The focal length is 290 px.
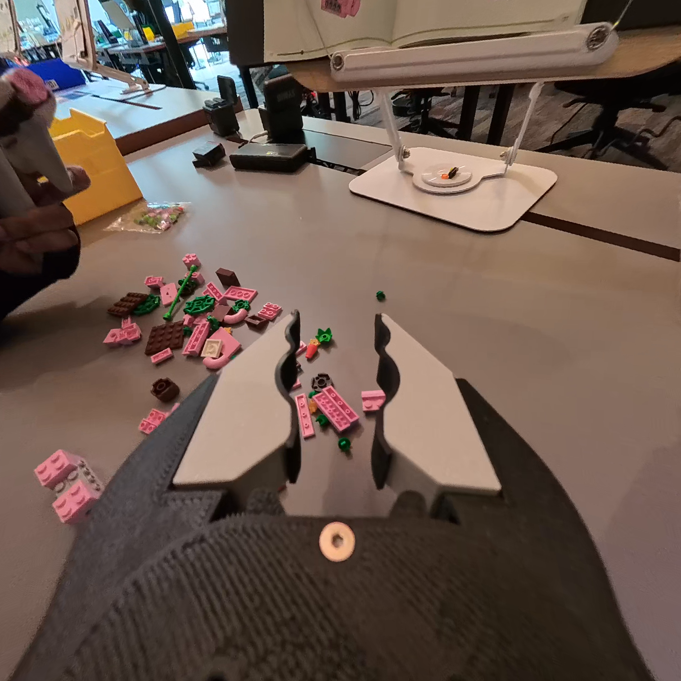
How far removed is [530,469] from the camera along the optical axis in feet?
0.216

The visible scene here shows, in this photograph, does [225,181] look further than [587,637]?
Yes

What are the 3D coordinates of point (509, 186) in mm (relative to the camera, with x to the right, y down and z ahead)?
(206, -187, 355)

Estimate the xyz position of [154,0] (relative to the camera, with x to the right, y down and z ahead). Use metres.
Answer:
(-0.717, -1.312, 1.121)

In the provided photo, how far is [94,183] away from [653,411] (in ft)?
2.205

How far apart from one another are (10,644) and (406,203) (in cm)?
45.9

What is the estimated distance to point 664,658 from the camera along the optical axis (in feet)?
0.383

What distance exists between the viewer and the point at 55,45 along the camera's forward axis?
12.152ft

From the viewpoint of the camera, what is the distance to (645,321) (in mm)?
217

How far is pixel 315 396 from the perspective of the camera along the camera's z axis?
20.1 centimetres

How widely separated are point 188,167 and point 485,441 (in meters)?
0.673

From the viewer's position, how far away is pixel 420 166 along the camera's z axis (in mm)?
410

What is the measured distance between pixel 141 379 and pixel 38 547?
114mm

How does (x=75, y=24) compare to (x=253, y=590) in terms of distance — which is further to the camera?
(x=75, y=24)

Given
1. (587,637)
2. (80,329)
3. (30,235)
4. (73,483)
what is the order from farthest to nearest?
(80,329), (30,235), (73,483), (587,637)

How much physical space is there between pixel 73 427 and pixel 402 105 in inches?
127.87

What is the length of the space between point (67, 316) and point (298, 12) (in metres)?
0.374

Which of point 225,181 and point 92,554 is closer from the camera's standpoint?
point 92,554

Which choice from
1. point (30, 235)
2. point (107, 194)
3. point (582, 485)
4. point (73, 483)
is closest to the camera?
point (582, 485)

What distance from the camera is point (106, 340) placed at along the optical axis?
0.860 ft

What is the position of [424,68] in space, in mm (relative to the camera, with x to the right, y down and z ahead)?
(69, -223, 240)

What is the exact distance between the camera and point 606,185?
338 millimetres

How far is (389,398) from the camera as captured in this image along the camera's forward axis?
0.350 ft
